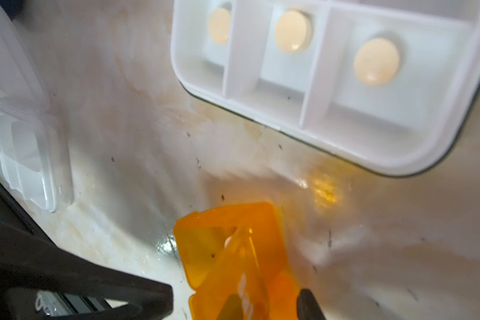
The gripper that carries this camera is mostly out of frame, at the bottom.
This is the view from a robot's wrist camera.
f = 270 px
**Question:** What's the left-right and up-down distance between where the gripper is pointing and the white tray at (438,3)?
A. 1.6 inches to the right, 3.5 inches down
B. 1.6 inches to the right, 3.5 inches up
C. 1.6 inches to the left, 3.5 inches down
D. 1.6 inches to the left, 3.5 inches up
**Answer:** B.

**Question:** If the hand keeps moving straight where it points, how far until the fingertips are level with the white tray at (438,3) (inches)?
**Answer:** 0.5 inches

